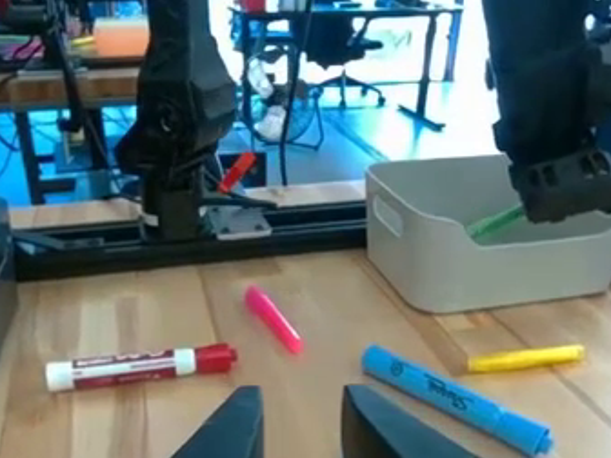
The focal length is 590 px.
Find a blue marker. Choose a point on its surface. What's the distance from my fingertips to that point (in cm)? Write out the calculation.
Where the fingertips would meet: at (313, 415), depth ≈ 10.9 cm
Blue marker: at (524, 435), depth ≈ 32.2 cm
Forward = object depth − fingertip depth = 32.2 − 10.9 = 21.3 cm
Right of the fingertips ≈ 13.6 cm
Down from the fingertips ≈ 4.7 cm
Distance = √(forward² + right² + down²) = √(21.3² + 13.6² + 4.7²) = 25.7 cm
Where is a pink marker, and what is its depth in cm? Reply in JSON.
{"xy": [262, 308], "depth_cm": 45.0}
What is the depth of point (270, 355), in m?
0.411
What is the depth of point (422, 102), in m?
4.307
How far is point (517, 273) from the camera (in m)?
0.445
